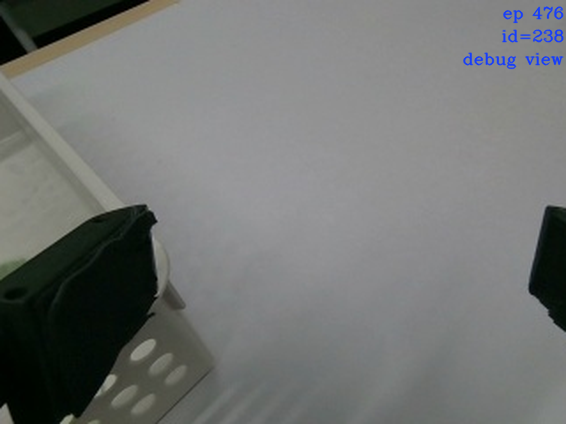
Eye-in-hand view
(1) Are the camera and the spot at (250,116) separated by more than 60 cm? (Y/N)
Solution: N.
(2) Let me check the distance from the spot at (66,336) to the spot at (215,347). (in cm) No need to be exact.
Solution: I'd say 12 cm.
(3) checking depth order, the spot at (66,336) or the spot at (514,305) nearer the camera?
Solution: The spot at (66,336), it seems.
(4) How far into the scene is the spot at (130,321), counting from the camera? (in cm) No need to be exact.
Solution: About 8 cm from the camera.
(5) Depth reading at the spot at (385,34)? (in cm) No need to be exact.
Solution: 33 cm.
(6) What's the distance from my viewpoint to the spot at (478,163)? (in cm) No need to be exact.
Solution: About 22 cm from the camera.
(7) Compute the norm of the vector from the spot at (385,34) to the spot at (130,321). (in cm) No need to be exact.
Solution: ~33 cm
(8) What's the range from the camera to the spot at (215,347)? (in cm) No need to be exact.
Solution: 17 cm.
